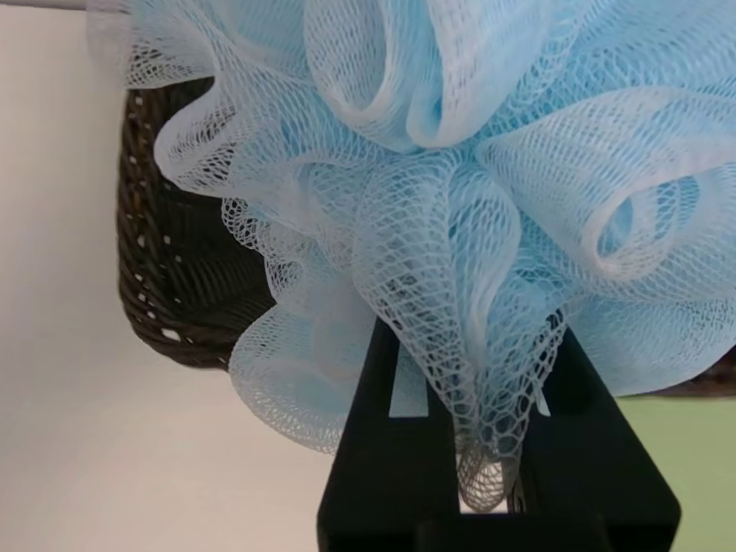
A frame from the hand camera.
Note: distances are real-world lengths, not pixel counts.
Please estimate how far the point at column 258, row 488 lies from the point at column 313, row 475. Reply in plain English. ~3.0 centimetres
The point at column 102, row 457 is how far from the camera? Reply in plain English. 31.4 centimetres, roughly.
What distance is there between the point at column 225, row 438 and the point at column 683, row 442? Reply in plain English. I'd say 25.7 centimetres.
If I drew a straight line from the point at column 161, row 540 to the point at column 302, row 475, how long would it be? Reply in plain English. Estimated: 8.1 centimetres.
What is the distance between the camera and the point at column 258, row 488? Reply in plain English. Around 30.8 centimetres.
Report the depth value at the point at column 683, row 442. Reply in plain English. About 29.8 centimetres from the camera.
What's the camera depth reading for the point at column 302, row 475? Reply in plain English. 30.8 centimetres from the camera.
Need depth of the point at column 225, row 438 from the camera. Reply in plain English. The depth is 31.3 centimetres.
